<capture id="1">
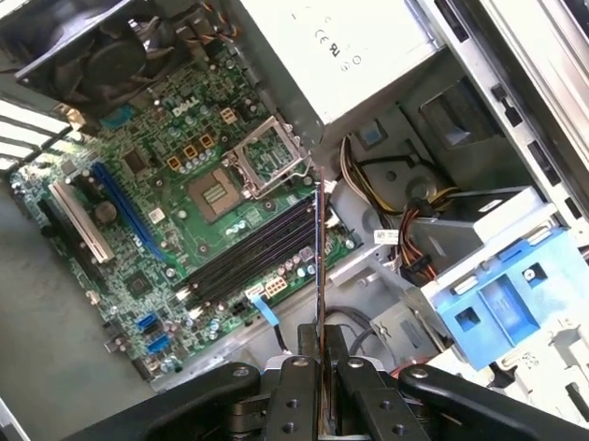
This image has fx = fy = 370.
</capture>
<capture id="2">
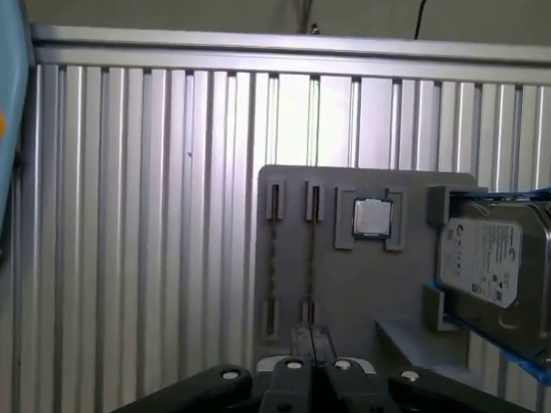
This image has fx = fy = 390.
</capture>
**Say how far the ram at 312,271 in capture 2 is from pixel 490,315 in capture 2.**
15.0 centimetres

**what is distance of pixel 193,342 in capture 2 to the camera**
37.4 centimetres

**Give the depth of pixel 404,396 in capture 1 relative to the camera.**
10.5 centimetres

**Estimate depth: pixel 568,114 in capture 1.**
18.6 centimetres

